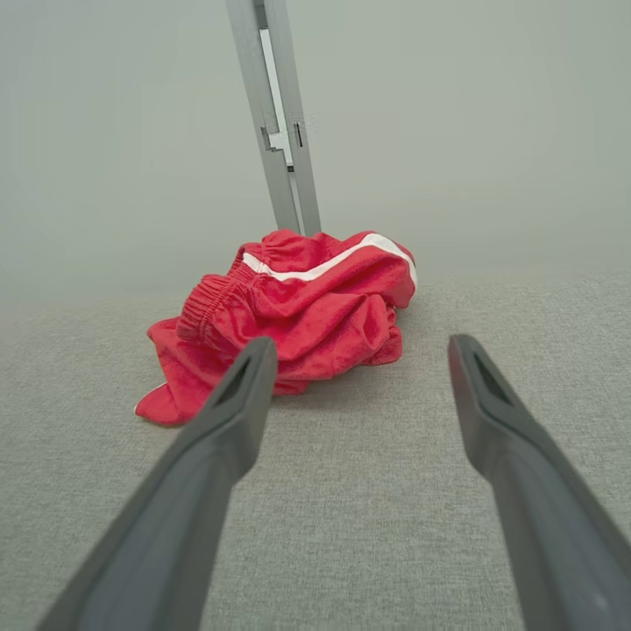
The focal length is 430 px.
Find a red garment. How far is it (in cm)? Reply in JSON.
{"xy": [313, 292], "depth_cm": 29.5}
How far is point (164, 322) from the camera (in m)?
0.340
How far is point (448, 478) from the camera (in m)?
0.232
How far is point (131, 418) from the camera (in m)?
0.307
